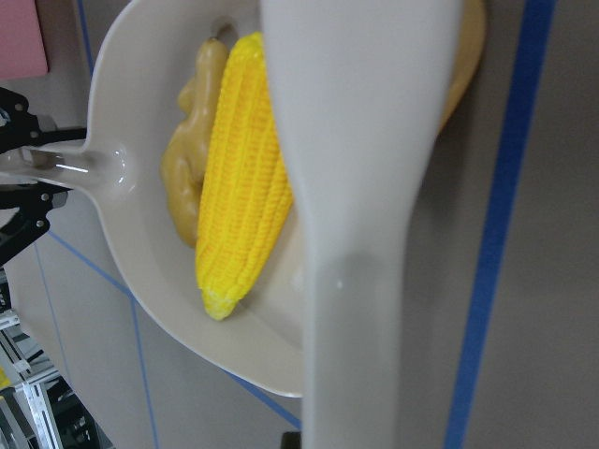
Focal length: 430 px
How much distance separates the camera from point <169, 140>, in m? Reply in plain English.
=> Its depth is about 0.284 m.
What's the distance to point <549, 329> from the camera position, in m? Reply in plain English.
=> Estimated at 0.179 m.
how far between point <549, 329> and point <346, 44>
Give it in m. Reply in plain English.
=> roughly 0.147 m
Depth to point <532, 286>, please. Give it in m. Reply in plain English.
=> It's roughly 0.179 m from the lens.
